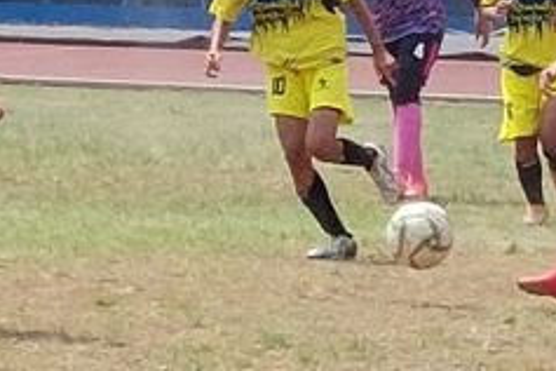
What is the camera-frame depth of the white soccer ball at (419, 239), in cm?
1296.1
